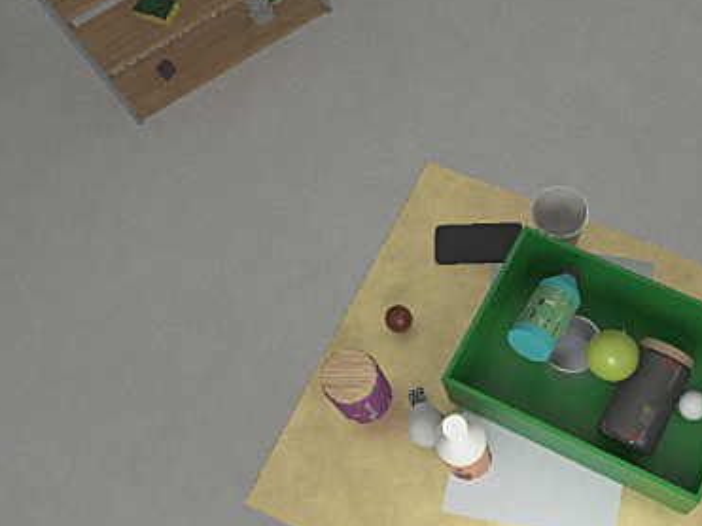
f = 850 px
- Estimate depth: the jar at 356,385. In centimetres, please.
- 117.0 cm.
- What distance separates the bottle at 545,316 from the camera (centimetres)?
- 111.1 cm.
- Estimate the camera's range to the bulb at 422,419. In centimetres, please.
- 119.5 cm.
- Distance of the spot at 615,42 from the lens (centimetres)?
- 252.5 cm.
- How distant is the jar at 356,385 from the spot at 615,42 (centimetres)?
- 177.6 cm.
- Nearer to camera: the spot at 328,369, or the spot at 532,59?
- The spot at 328,369.
